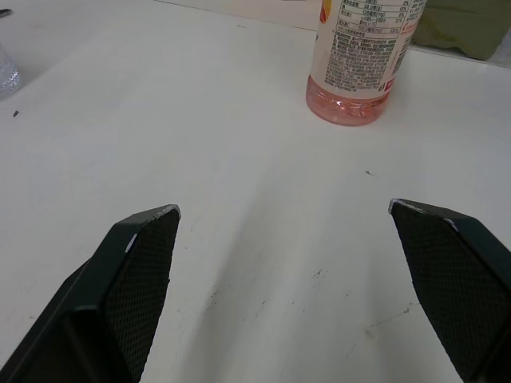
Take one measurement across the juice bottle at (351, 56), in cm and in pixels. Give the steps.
Actual span ~ 5.9 cm
Opposite edges: (313, 50), (399, 65)
Apparent span = sqrt((399 - 313)**2 + (65 - 50)**2) = 87 px
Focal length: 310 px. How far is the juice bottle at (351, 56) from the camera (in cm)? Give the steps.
Distance = focal length * actual span / apparent span = 310 * 5.9 / 87 = 21.0 cm
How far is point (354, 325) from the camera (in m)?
0.14
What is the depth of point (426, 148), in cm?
21.7
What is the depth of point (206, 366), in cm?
12.9
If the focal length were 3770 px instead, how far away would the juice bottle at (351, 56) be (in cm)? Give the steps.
Distance = focal length * actual span / apparent span = 3770 * 5.9 / 87 = 255.7 cm
